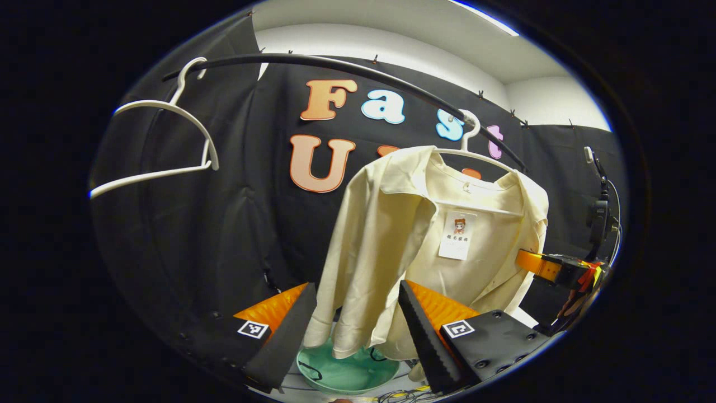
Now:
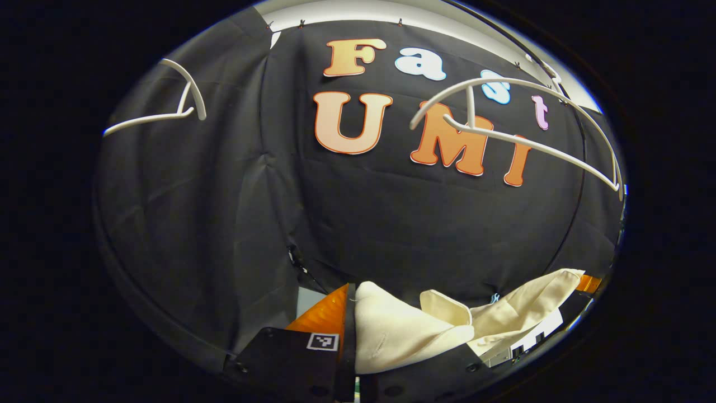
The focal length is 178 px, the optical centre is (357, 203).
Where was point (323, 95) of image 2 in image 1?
[298, 138]
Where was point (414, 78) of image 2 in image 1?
[376, 122]
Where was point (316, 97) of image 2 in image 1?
[293, 139]
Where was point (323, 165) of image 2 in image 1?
[296, 201]
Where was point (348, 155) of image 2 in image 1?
[316, 193]
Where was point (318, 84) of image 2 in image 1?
[295, 126]
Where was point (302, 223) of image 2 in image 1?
[276, 249]
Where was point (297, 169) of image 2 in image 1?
[273, 201]
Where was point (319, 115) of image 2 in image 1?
[293, 156]
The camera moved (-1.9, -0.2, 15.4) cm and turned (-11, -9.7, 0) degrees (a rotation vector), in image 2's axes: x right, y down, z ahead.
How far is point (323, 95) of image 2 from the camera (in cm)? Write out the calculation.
Same point in image 1: (298, 138)
Lens distortion: too large to triangulate
Estimated depth ≈ 67.4 cm
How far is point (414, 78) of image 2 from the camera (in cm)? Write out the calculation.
Same point in image 1: (376, 122)
Lens distortion: too large to triangulate
Estimated depth ≈ 59.0 cm
